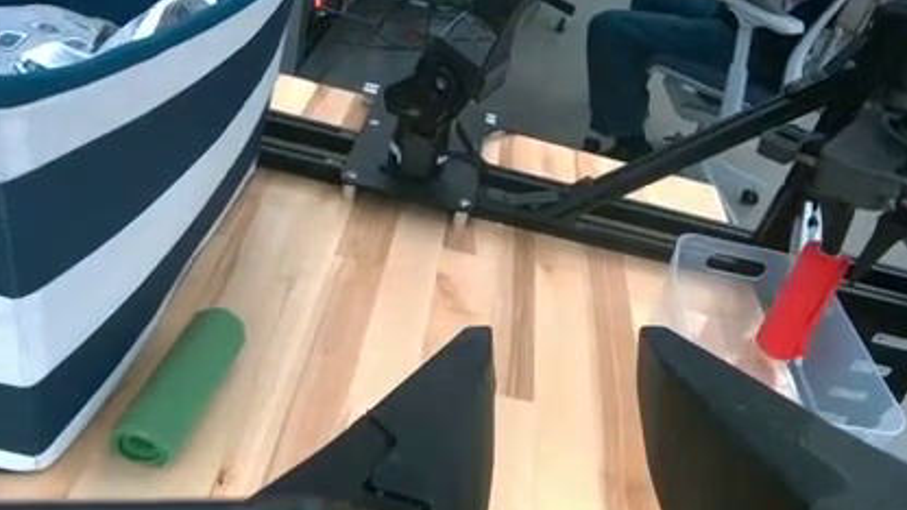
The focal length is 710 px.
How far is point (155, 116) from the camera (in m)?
0.325
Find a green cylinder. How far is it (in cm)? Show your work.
Location: (168, 406)
Opposite edges: (133, 460), (230, 315)
Apparent size = √((230 − 133)² + (460 − 315)²) = 174 px
Physical size ≈ 10.6 cm
Depth = focal length × physical size / apparent size = 710 × 10.6 / 174 = 43.3 cm
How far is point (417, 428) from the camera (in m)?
0.071
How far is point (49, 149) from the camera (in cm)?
26.3
